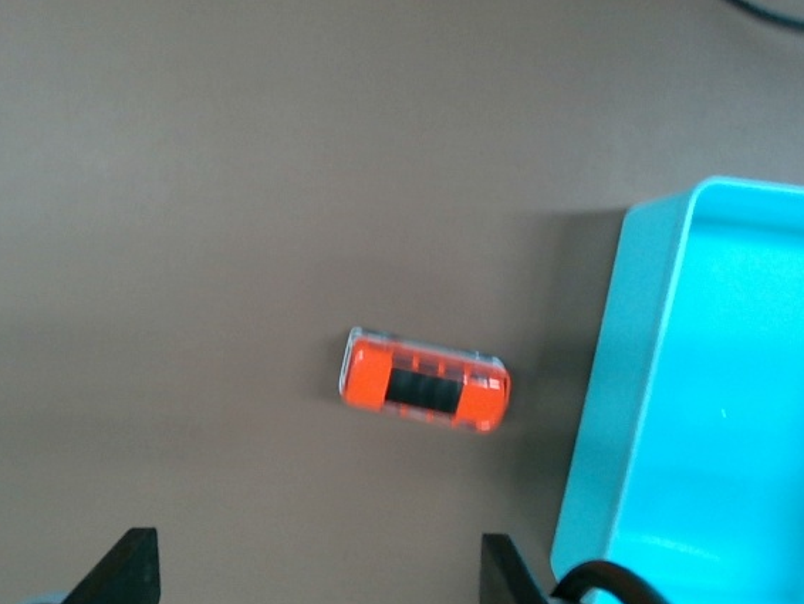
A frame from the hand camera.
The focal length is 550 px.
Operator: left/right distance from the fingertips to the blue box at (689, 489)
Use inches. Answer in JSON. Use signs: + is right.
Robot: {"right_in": 11.1}
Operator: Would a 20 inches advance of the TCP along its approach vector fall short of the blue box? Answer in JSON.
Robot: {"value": false}
